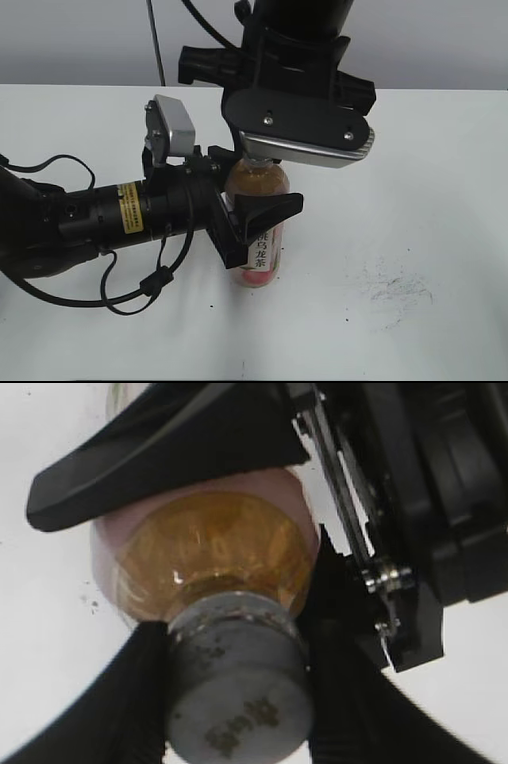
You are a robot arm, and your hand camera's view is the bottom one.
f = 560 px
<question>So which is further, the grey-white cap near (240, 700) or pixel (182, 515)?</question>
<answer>Pixel (182, 515)</answer>
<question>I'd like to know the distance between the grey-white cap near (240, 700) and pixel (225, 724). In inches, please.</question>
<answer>0.2in</answer>
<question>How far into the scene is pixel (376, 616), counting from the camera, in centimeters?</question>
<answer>16.4cm</answer>
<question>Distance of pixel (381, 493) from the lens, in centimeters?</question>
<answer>12.9cm</answer>
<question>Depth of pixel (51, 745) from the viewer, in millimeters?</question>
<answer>76mm</answer>
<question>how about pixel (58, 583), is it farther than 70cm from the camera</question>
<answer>No</answer>
